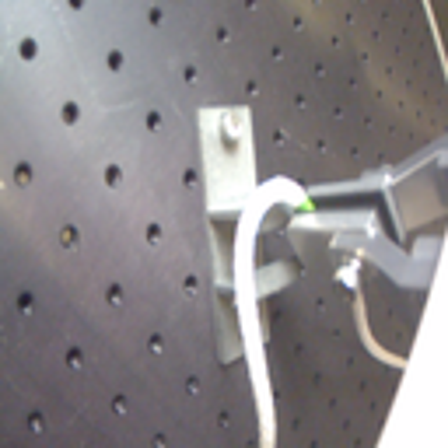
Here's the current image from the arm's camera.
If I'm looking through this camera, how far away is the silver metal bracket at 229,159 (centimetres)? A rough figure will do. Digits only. 17
